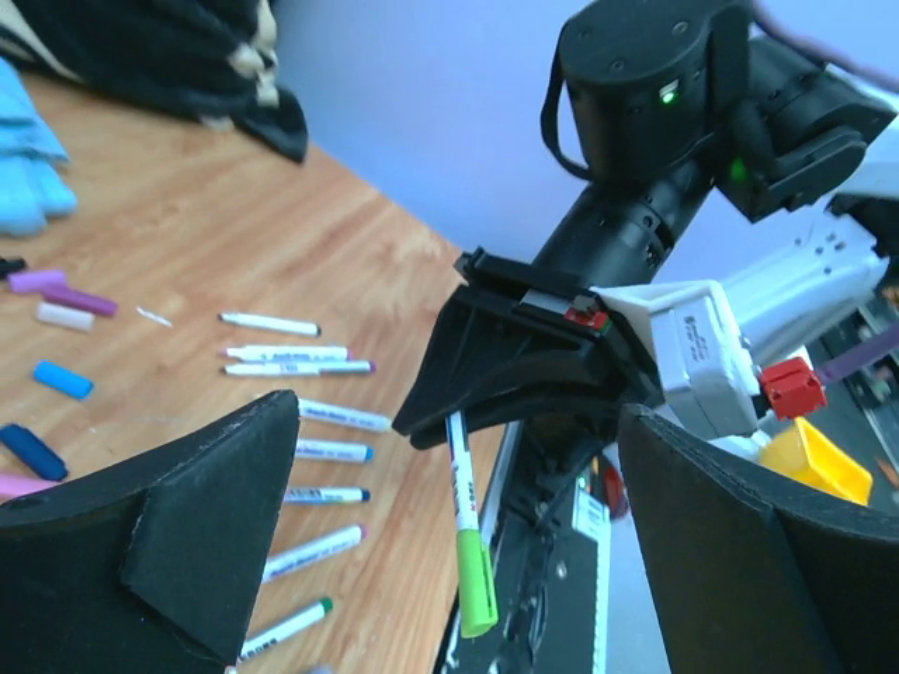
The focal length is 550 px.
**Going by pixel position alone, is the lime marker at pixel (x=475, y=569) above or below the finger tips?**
below

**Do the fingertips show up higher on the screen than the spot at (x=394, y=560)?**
yep

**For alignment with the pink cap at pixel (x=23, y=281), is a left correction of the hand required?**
yep

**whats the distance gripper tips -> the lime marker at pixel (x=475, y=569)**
approx. 10 cm

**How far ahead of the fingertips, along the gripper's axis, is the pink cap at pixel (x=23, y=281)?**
approx. 17 cm

